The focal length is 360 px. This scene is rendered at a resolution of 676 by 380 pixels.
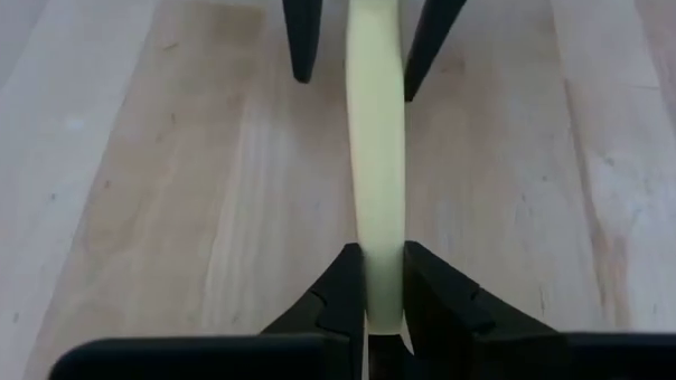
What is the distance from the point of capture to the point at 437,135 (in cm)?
14.8

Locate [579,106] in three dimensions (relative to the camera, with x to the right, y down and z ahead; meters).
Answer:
(0.107, -0.037, 0.158)

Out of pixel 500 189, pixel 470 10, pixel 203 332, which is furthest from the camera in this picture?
pixel 470 10

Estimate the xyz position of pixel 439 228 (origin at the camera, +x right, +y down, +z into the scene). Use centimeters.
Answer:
(3.8, 1.4, 13.3)

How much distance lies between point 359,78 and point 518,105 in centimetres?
8.4

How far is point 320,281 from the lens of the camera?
3.12 inches

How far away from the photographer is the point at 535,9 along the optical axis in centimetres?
17.8

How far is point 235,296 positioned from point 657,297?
0.494 ft

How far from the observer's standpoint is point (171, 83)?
149mm

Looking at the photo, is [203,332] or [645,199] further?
[645,199]

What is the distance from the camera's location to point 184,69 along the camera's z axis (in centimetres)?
15.2

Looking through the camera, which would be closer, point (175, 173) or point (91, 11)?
point (175, 173)

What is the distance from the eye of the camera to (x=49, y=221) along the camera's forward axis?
12.6cm

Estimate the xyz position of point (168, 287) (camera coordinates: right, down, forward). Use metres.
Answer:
(-0.056, 0.032, 0.120)

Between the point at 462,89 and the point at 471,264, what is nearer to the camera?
the point at 471,264

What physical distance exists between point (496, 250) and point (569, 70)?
0.098 m

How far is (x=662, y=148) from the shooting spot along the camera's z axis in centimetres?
15.2

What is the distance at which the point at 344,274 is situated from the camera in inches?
3.27

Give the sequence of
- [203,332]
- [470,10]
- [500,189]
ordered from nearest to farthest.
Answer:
[203,332], [500,189], [470,10]

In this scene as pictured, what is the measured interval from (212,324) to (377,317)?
0.055 m

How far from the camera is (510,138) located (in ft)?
0.491

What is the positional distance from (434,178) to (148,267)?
0.108 m

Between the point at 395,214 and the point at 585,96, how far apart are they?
0.121m
